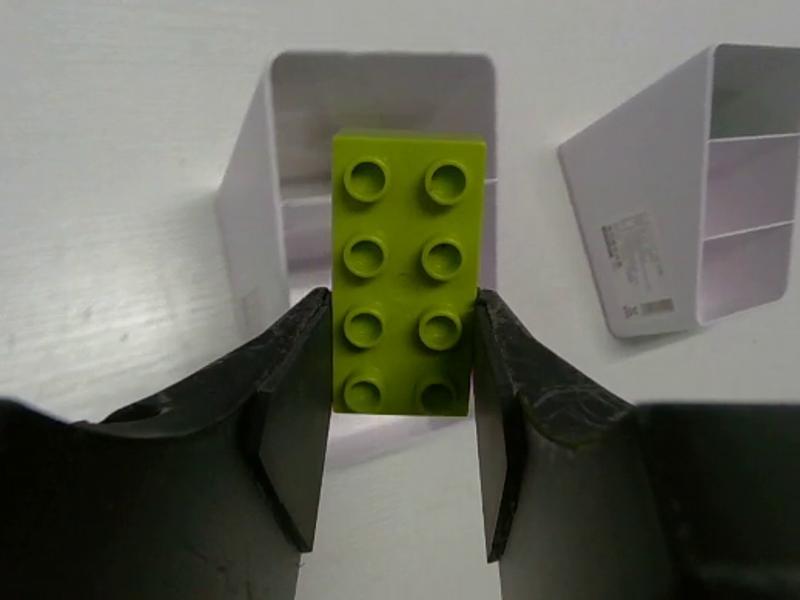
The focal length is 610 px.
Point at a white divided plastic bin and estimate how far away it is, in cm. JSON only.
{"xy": [682, 179], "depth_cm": 34.2}
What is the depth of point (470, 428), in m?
0.347
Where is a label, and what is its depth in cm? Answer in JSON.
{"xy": [634, 264], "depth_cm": 38.2}
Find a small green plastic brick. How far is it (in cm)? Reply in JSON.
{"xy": [404, 187], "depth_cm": 13.1}
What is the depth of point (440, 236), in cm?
13.1
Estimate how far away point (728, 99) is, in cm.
40.7
